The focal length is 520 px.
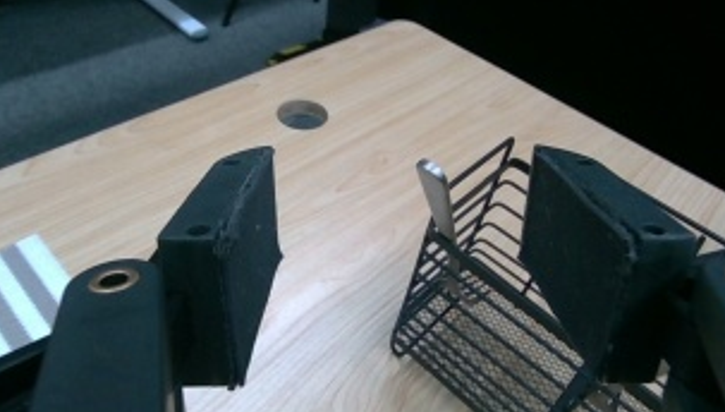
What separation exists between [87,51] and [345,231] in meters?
1.656

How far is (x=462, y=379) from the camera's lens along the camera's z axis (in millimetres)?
325

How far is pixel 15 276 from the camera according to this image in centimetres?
34.8

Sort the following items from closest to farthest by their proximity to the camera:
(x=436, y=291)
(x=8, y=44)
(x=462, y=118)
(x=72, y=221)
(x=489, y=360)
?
(x=489, y=360) → (x=436, y=291) → (x=72, y=221) → (x=462, y=118) → (x=8, y=44)

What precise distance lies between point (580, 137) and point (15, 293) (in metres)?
0.508

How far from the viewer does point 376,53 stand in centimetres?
60.7

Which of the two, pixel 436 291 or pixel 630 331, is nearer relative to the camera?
pixel 630 331

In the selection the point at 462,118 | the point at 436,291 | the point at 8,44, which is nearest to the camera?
the point at 436,291

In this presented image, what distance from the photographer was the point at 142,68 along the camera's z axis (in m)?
1.671

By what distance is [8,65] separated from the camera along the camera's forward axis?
160.6 cm

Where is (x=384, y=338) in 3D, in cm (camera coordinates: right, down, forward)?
(1.5, 8.8, 34.5)

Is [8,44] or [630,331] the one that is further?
[8,44]

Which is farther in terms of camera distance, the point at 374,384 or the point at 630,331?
the point at 374,384

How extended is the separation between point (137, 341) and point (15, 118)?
5.528ft

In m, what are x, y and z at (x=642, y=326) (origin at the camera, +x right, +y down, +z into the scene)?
(0.042, 0.018, 0.078)

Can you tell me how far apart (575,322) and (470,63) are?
0.566 m

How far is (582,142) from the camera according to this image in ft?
1.736

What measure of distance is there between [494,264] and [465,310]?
7.3cm

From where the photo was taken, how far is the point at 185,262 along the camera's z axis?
0.248 feet

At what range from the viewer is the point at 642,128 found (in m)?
1.047

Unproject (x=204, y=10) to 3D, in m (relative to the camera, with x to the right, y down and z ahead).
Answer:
(-0.597, -0.739, 1.973)

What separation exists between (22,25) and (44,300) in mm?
1855

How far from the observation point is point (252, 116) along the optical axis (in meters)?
0.498
